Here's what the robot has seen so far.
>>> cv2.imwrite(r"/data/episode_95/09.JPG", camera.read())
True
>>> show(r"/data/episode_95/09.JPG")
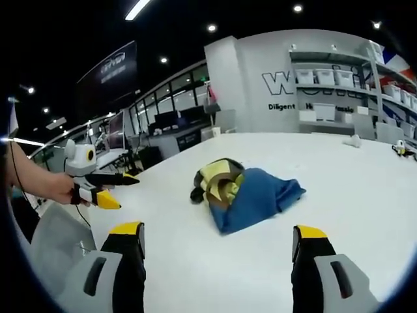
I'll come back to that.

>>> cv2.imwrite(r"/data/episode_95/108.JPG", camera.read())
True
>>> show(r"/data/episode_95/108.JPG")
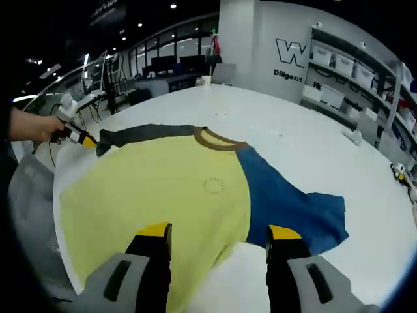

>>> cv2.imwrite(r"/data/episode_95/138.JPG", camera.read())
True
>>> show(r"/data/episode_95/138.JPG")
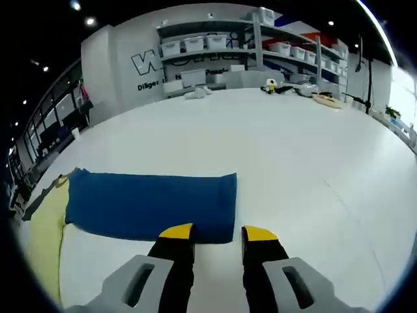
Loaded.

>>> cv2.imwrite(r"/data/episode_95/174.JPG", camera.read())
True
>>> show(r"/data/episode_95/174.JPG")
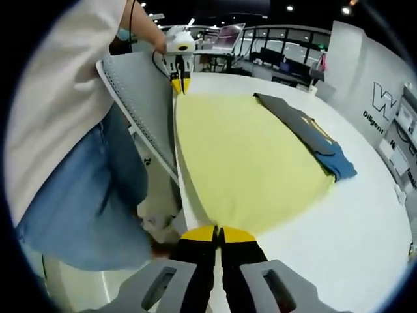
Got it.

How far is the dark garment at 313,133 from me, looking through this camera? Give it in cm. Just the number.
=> 30.4
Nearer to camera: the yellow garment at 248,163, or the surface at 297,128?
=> yellow garment at 248,163
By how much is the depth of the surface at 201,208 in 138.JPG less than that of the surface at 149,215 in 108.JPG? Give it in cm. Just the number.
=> 3.8
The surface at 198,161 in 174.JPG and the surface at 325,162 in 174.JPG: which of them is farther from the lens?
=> surface at 325,162 in 174.JPG
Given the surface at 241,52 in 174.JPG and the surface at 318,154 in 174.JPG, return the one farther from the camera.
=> surface at 241,52 in 174.JPG
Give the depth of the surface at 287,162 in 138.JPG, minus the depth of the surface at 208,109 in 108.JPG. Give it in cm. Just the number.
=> -30.9
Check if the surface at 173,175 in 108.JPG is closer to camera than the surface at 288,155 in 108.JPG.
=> Yes.
